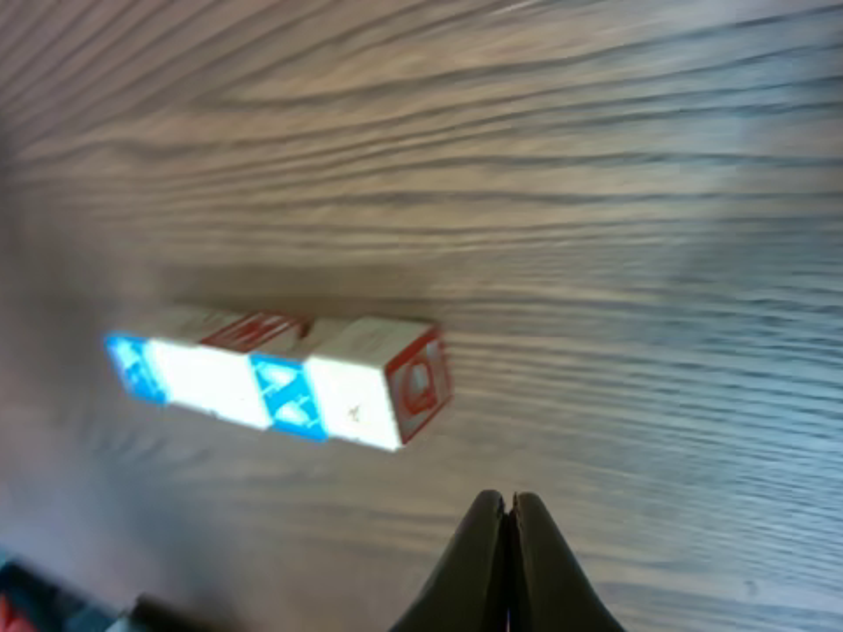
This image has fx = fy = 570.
### the white ice-cream block at pixel x=322, y=378 how wide
Approximately 4.3 cm.

